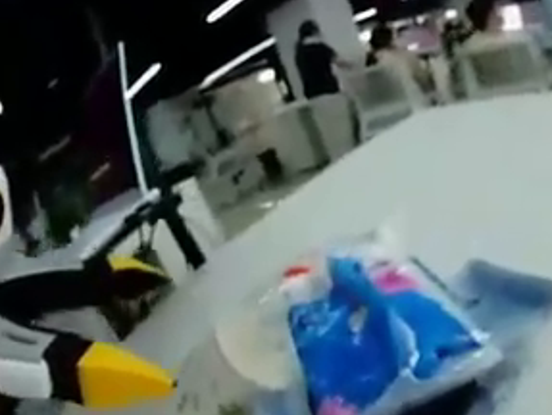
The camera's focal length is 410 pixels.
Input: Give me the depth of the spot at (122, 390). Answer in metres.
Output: It's roughly 0.149 m from the lens.
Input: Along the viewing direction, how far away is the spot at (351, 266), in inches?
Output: Roughly 10.8 in from the viewpoint.
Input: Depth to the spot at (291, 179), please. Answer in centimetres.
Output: The spot at (291, 179) sits about 431.3 cm away.
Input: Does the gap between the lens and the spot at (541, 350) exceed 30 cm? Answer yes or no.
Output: No.
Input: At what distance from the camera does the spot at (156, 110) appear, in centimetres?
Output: Somewhere near 539.5 cm.
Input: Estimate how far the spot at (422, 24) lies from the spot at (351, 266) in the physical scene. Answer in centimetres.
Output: Estimated: 354.4 cm.
